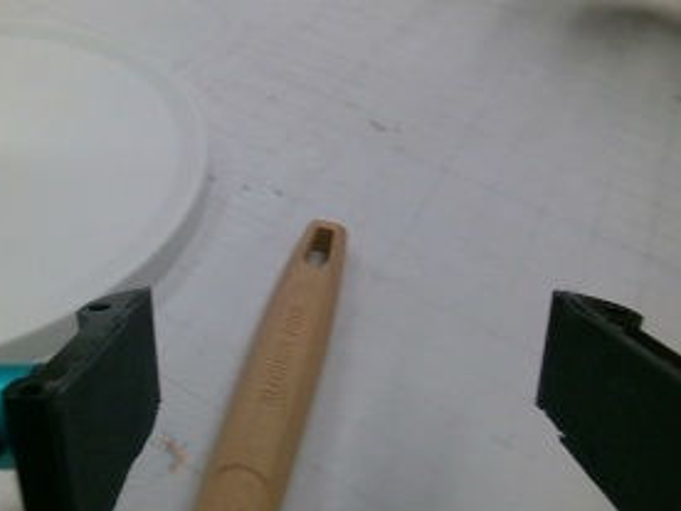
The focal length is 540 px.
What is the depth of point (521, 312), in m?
0.206
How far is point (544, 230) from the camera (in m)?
0.235
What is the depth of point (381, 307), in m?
0.200
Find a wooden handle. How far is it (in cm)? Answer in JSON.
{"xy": [257, 440], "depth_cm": 14.3}
